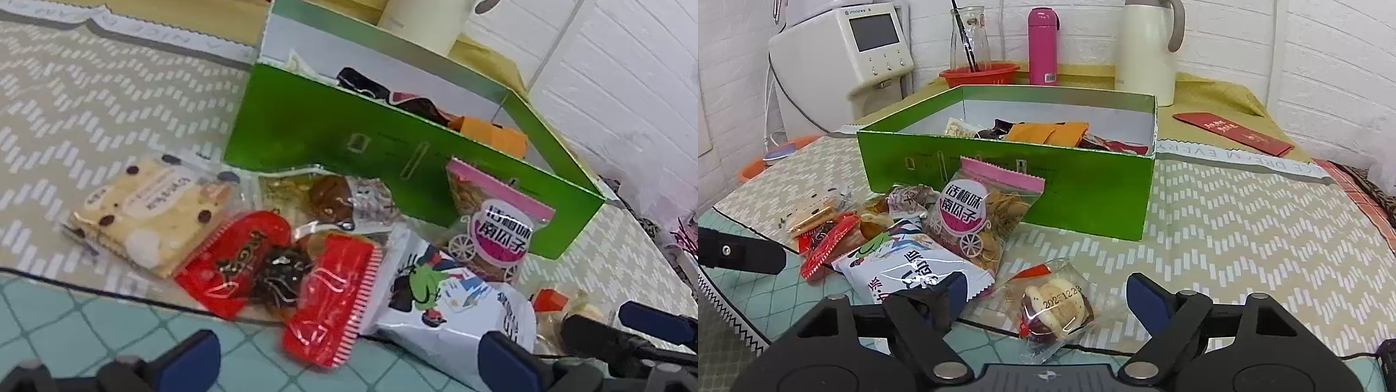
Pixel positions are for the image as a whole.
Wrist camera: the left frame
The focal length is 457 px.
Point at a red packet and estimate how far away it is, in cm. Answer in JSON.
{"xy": [332, 303], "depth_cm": 19.8}
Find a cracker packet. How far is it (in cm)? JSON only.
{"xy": [148, 206], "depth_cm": 19.6}
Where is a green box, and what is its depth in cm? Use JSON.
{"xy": [375, 138], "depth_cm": 26.8}
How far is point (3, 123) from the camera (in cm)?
20.4
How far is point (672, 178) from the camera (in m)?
1.157
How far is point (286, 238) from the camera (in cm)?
22.0
